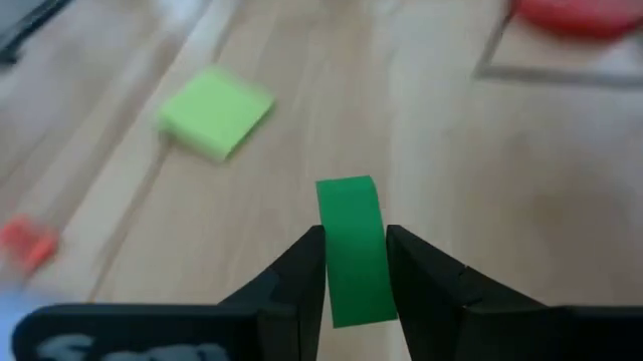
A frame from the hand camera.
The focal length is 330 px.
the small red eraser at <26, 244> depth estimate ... 0.224 m.
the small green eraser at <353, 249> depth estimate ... 0.105 m.
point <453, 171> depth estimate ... 0.264 m.
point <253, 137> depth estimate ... 0.286 m.
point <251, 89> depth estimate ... 0.324 m.
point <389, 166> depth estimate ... 0.267 m.
